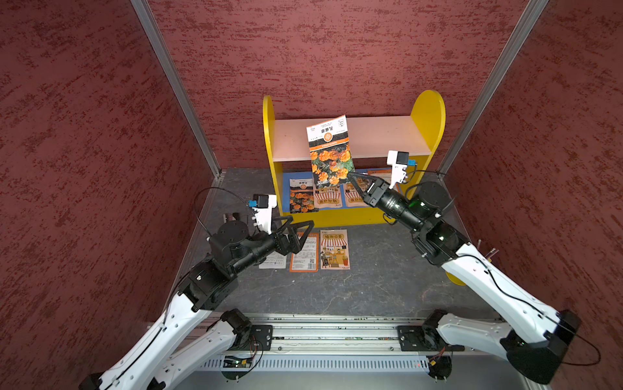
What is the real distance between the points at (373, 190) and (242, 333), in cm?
53.3
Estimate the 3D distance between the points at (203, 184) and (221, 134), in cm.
26.2
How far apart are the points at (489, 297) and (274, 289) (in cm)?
65.8
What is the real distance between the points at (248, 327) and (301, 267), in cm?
28.6
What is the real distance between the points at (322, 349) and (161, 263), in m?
0.628
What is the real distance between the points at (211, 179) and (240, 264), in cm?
88.9
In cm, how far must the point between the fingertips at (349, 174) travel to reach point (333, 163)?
5.3
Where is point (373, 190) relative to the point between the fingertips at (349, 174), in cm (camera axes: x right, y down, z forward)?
5.1, 4.1, -4.4
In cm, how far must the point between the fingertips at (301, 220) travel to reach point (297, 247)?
10.1
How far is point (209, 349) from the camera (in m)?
0.567
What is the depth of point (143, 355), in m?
0.401
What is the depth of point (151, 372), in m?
0.406
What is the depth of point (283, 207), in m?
0.902
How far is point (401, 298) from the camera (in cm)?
83.9
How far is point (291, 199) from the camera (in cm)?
92.8
